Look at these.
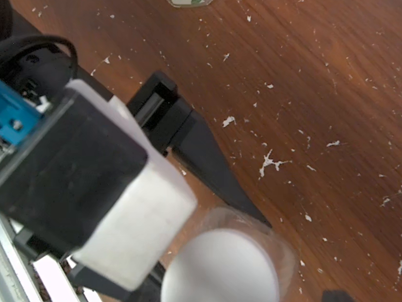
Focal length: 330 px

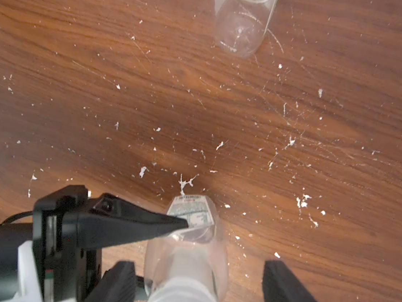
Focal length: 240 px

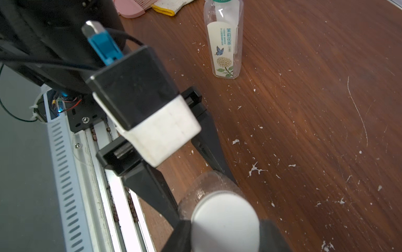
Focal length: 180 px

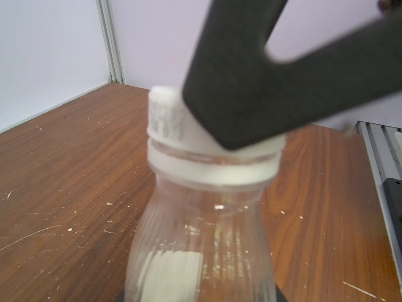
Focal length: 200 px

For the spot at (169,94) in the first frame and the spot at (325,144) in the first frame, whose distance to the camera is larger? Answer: The spot at (325,144) in the first frame.
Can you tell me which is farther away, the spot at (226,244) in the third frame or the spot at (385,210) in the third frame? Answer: The spot at (385,210) in the third frame.
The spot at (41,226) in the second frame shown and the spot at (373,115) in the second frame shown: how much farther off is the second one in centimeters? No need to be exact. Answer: 16 cm.
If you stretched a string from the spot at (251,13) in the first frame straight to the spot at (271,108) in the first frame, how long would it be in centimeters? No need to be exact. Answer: 11 cm.
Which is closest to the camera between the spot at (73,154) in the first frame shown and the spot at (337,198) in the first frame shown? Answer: The spot at (73,154) in the first frame shown.
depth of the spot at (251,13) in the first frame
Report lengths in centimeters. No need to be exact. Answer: 36 cm.
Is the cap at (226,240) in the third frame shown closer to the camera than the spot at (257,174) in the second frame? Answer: Yes.
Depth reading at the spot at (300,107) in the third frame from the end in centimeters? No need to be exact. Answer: 31 cm.
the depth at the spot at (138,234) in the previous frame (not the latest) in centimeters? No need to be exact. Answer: 29 cm.
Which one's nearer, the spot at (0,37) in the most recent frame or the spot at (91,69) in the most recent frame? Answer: The spot at (0,37) in the most recent frame.
